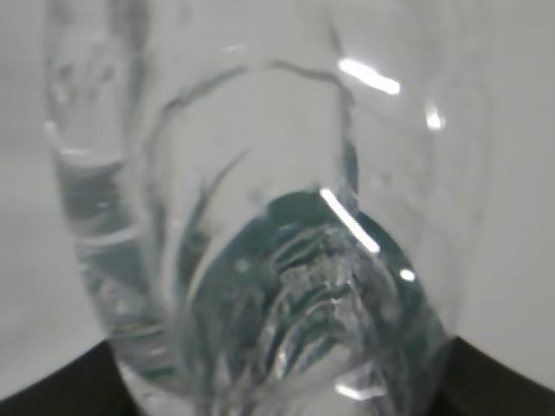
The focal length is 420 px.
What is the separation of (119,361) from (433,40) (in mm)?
366

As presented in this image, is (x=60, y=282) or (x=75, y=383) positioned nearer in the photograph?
(x=75, y=383)

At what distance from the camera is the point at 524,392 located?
0.063 m

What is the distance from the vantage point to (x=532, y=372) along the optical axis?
0.385m

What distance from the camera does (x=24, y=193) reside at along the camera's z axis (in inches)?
10.33

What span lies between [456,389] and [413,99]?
332 millimetres

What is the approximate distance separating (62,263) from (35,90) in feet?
0.374

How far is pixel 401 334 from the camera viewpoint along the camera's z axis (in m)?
0.082

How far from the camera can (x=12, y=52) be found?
0.252 m

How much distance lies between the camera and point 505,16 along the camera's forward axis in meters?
0.373

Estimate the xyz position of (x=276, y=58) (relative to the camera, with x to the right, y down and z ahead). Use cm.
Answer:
(-0.2, -10.9, 34.8)

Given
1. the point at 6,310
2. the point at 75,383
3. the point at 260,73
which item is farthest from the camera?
the point at 260,73

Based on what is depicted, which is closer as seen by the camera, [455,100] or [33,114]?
[33,114]

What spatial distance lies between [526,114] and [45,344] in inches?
16.30

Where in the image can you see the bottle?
(261,243)

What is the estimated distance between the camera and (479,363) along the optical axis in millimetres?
72

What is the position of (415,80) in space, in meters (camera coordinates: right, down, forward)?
(0.117, -0.096, 0.365)

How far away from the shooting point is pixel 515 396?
0.062m
